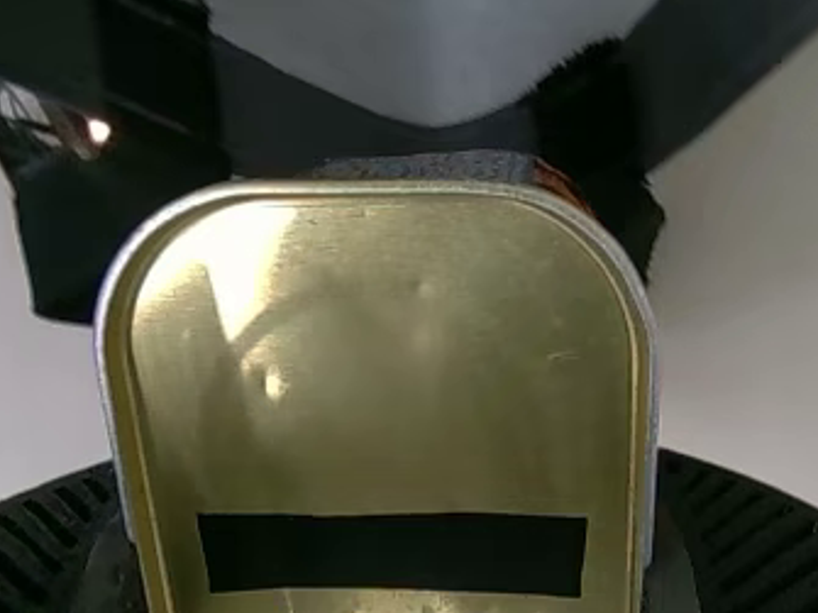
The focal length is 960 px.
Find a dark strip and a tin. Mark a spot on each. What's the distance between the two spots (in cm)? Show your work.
Dark strip: at (255, 550), depth ≈ 10.1 cm
Tin: at (379, 389), depth ≈ 9.5 cm
Offset across the image ≈ 2.2 cm
Depth offset = 10.1 - 9.5 = 0.6 cm
Distance = √(offset across the image² + depth offset²) = √(2.2² + 0.6²) = 2.3 cm
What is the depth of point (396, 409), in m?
0.096
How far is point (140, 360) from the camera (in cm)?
9.6
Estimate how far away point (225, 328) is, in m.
0.094
